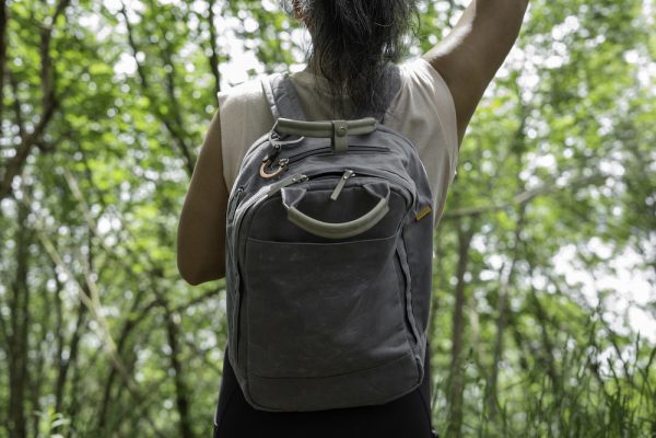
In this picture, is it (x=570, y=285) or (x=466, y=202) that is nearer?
(x=466, y=202)

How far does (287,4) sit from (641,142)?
750 cm

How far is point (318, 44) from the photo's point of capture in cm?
125

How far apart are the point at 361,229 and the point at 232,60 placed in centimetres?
387

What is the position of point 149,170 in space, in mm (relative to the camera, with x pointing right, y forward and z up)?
(-1444, 6207, 393)

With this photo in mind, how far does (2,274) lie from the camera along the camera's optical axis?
7824 millimetres

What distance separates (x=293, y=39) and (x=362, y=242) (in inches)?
141

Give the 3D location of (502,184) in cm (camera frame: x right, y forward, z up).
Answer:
(173, 763, 34)

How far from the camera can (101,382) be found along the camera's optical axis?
7.50m

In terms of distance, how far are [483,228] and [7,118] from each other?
4767mm

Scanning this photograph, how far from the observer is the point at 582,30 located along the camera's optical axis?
712 cm

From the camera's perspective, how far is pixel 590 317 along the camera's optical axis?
2361 millimetres

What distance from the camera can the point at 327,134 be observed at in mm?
1122

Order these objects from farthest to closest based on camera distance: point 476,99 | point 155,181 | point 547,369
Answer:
point 155,181, point 547,369, point 476,99

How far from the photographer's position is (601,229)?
31.8ft

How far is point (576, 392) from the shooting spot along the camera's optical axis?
96.0 inches

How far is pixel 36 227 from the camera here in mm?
6781

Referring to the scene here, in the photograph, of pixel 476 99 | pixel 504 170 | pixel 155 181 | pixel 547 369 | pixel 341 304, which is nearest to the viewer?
pixel 341 304

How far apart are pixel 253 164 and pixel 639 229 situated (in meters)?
8.20

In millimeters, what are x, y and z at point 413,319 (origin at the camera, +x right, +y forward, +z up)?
(127, 1139, -148)

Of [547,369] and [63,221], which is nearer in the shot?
[547,369]

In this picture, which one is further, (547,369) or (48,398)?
(48,398)

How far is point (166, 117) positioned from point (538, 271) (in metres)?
5.58
